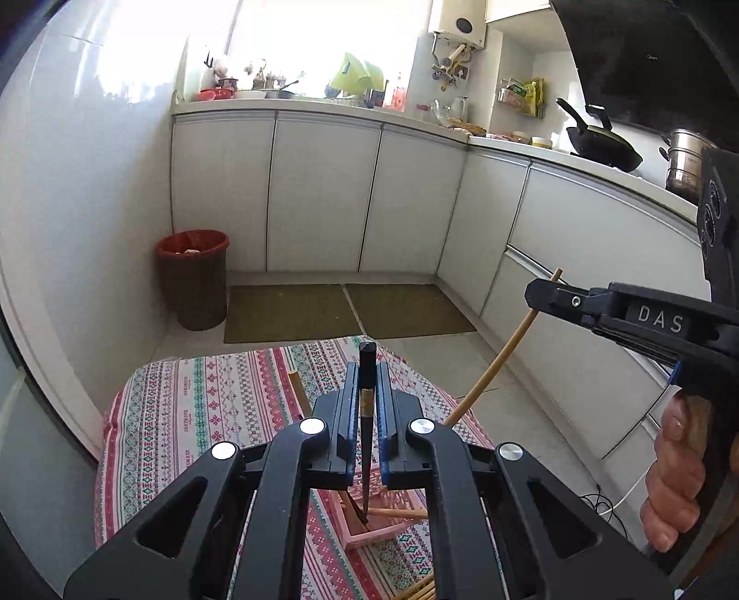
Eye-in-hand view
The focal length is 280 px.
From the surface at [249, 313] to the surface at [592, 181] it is 48.3 inches.
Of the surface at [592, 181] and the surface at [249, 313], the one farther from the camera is the surface at [249, 313].
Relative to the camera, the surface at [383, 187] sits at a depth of 42.5 inches.
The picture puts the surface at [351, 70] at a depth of 39.0 inches.
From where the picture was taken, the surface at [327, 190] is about 40.5 inches away.
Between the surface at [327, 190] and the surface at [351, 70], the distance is 25.3 inches.
